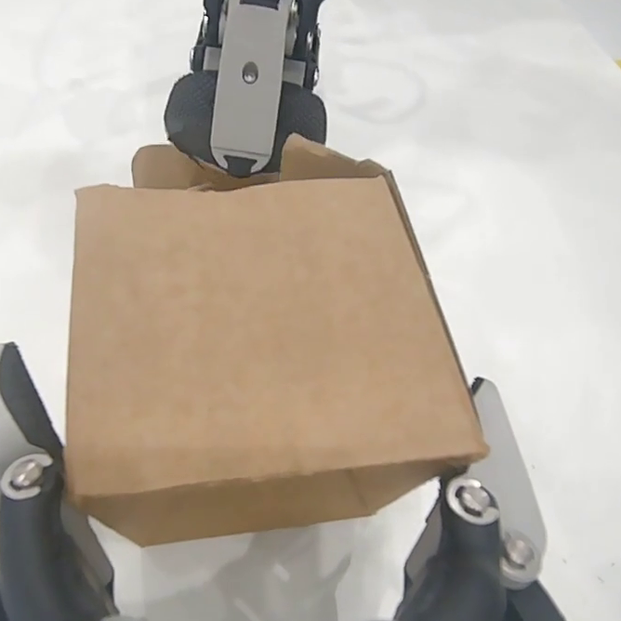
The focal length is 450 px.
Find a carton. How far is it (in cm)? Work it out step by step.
Pixel: (231, 287)
Opposite edges: (68, 367), (454, 351)
Size in the image = sqrt((454 - 68)^2 + (367 - 351)^2) = 386 px
Actual size: about 7.8 cm
Distance from the camera = focal length * actual size / size in the image = 450 * 7.8 / 386 = 9.1 cm
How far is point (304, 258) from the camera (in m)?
0.101
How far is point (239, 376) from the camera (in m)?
0.085
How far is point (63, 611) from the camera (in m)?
0.065
